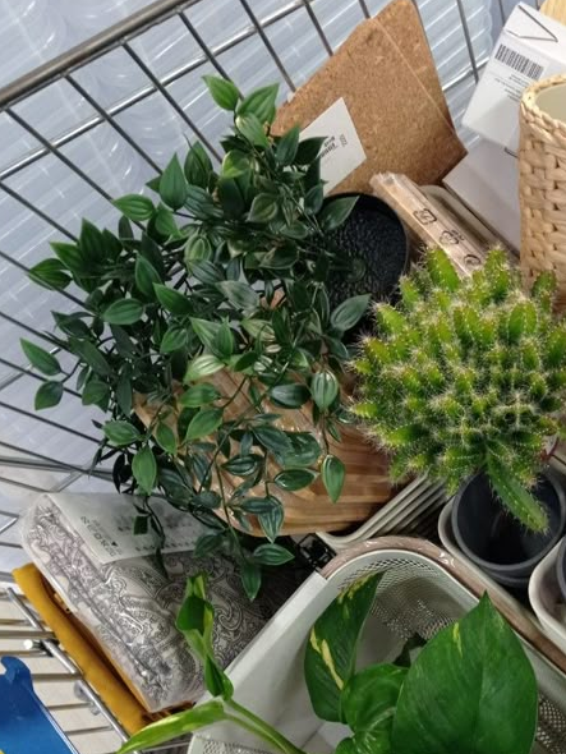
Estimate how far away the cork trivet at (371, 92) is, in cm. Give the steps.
Edges: (406, 0), (276, 131)
Physical size ≈ 19.2 cm
Apparent size = √((406 − 276)² + (131 − 0)²) = 185 px
Focal length ≈ 870 px
Distance = focal length × physical size ÷ apparent size = 870 × 19.2 ÷ 185 = 90.3 cm
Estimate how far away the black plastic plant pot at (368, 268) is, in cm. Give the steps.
Edges: (367, 194), (352, 343)
Physical size ≈ 15.0 cm
Apparent size = √((367 − 352)² + (343 − 194)²) = 150 px
Distance = focal length × physical size ÷ apparent size = 870 × 15.0 ÷ 150 = 87.0 cm
